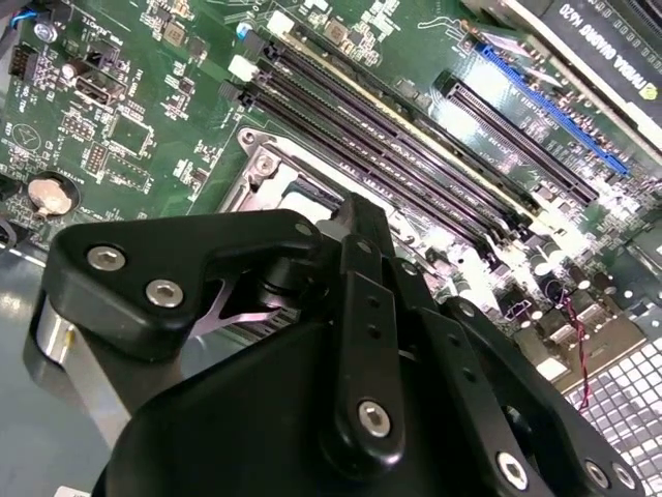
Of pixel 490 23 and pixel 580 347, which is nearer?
pixel 490 23

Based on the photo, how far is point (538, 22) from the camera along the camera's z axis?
0.098m

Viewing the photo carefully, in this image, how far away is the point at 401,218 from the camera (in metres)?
0.206

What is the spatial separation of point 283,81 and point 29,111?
117 mm

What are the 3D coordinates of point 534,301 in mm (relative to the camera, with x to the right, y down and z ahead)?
(115, 32, 230)

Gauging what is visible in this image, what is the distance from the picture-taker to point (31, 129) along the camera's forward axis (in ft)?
0.611

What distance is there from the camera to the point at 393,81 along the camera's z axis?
172 mm

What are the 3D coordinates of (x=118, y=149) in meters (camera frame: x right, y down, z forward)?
(-0.099, -0.045, 0.191)

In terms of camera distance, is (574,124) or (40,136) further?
(40,136)

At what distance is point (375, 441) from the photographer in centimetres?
6.1

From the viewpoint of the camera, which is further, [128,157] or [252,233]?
[128,157]

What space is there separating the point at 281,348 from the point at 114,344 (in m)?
0.030

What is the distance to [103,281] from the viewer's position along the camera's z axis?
0.231 ft

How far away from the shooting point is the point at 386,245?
0.137m

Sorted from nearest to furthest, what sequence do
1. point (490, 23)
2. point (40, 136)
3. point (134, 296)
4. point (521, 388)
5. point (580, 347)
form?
point (134, 296) → point (521, 388) → point (490, 23) → point (40, 136) → point (580, 347)

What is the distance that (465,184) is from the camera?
0.194 meters

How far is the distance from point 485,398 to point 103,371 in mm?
70

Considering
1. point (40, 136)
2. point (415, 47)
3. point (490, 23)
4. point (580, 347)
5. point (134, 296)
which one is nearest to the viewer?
point (134, 296)

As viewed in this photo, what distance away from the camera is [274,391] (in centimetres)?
7.1

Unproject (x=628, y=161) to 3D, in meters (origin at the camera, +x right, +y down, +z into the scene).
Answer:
(0.135, -0.038, 0.184)

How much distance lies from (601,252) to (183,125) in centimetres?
22.1

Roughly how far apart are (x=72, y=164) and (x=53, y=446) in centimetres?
22.6

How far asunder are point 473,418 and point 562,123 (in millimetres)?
149
